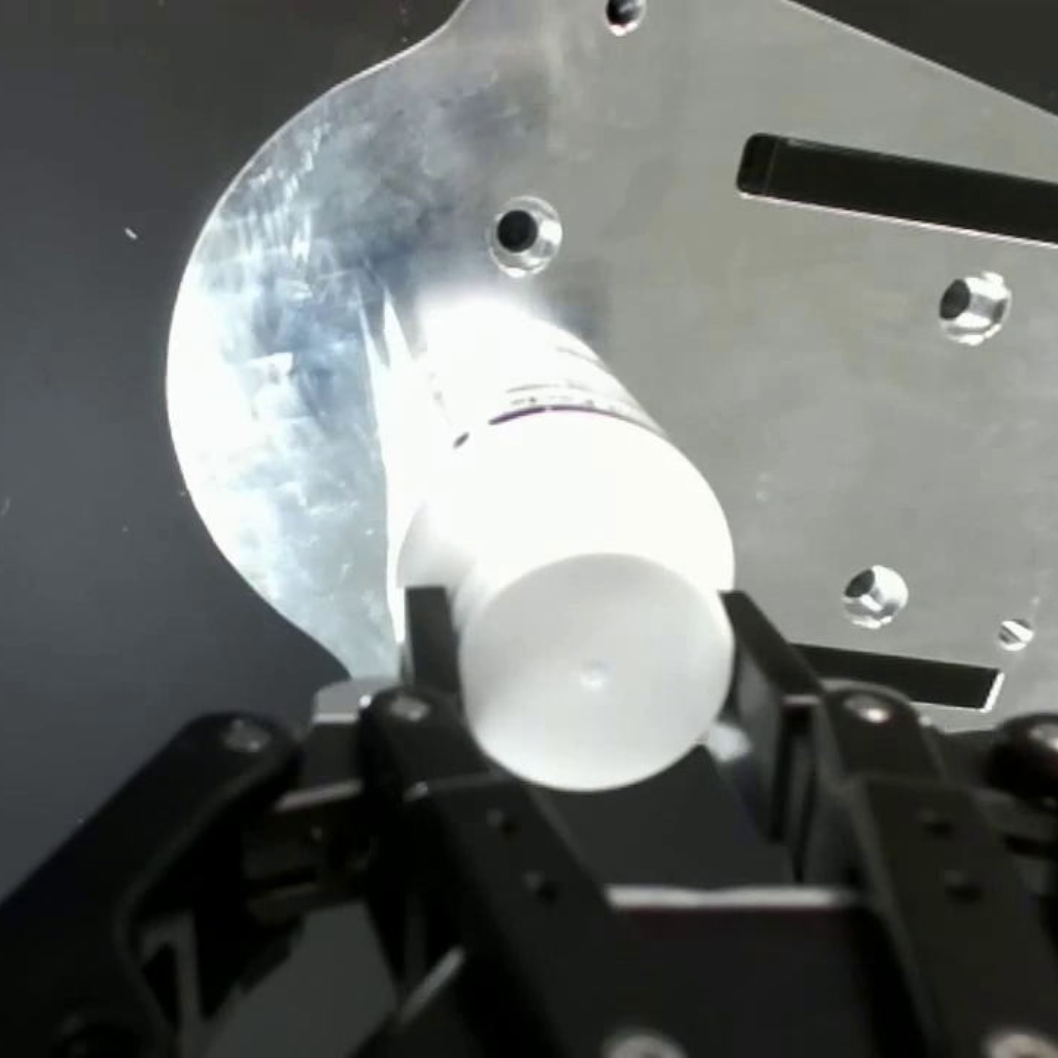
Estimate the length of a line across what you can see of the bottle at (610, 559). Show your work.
True size ≈ 5.1 cm
Edges: (408, 523), (734, 582)
Apparent size = sqrt((734 - 408)^2 + (582 - 523)^2) = 331 px
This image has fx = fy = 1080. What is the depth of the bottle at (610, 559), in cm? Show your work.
Distance from the camera = focal length * true size / apparent size = 1080 * 5.1 / 331 = 16.6 cm
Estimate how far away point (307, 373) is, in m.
0.23
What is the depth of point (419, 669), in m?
0.14
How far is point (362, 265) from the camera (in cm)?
22.5
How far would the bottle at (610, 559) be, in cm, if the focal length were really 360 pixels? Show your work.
Distance from the camera = focal length * true size / apparent size = 360 * 5.1 / 331 = 5.5 cm
